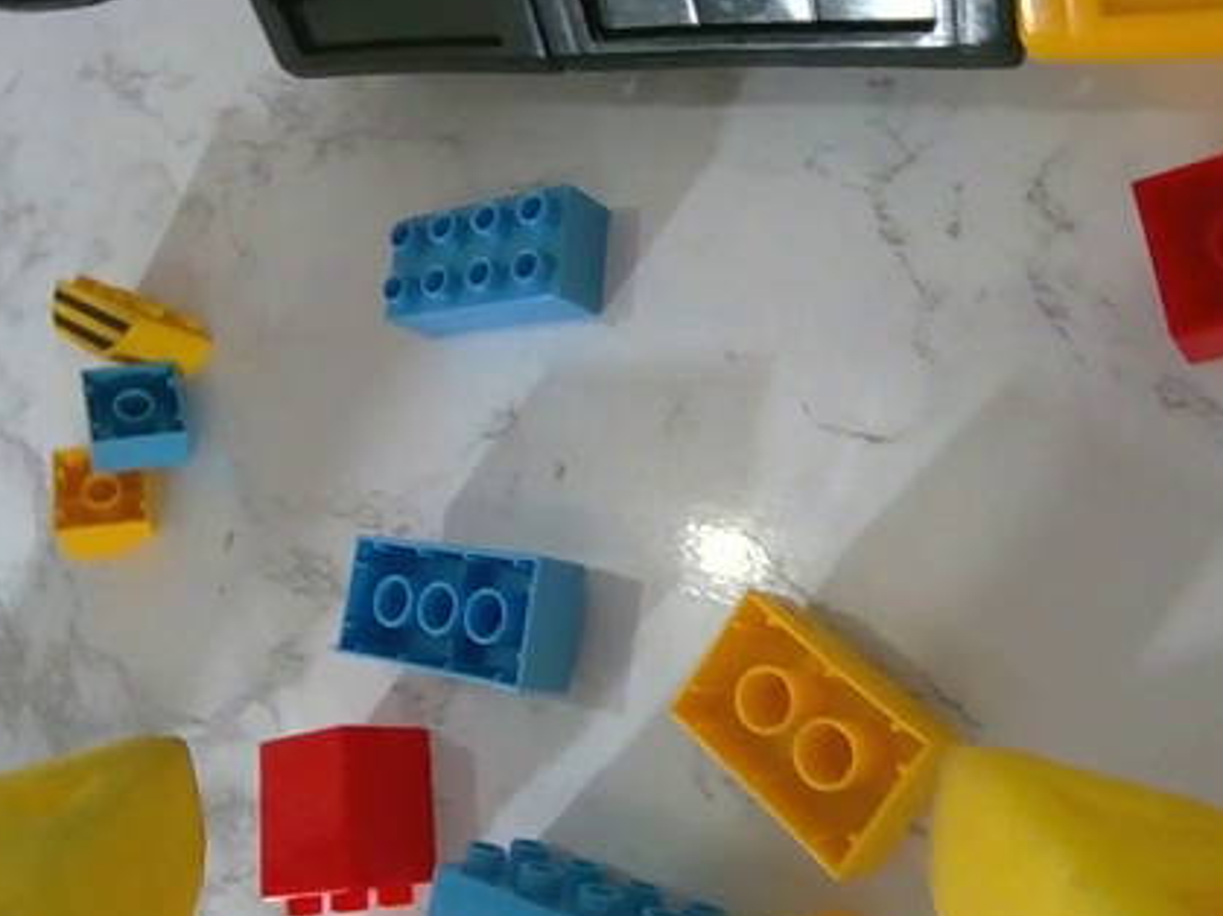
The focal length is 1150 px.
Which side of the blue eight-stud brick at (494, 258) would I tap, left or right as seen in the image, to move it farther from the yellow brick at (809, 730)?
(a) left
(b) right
(b) right

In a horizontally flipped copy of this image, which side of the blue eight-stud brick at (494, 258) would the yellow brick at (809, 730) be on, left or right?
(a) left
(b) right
(a) left

